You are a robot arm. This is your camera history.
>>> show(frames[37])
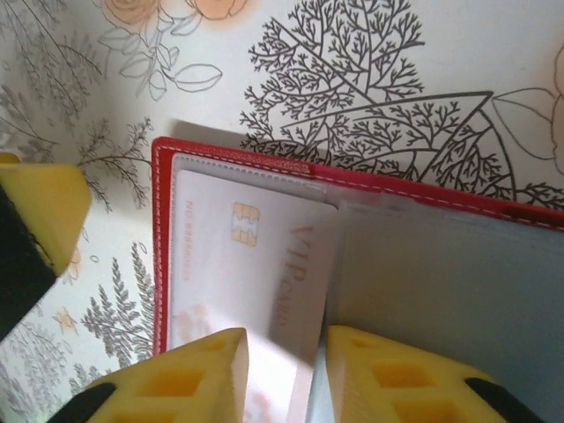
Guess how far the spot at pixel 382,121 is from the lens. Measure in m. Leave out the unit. 0.081
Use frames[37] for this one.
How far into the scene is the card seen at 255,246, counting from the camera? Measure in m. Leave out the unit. 0.099
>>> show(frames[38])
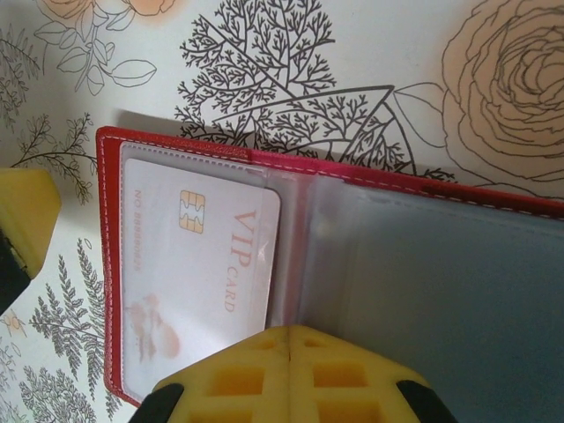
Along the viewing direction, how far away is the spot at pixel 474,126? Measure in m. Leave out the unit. 0.069
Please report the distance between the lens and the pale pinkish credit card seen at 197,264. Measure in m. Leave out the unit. 0.106
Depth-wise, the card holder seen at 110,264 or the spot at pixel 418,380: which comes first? spot at pixel 418,380
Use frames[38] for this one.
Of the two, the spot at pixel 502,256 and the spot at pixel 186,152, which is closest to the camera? spot at pixel 502,256
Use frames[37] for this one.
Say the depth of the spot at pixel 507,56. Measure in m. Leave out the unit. 0.066
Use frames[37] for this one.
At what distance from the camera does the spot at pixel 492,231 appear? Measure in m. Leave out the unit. 0.070
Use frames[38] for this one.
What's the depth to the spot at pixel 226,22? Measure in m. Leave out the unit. 0.091
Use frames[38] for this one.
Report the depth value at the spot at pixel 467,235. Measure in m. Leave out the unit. 0.072
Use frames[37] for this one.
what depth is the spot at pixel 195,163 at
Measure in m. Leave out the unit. 0.108
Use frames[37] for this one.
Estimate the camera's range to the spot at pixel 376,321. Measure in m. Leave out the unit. 0.085
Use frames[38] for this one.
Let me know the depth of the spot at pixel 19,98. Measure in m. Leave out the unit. 0.141
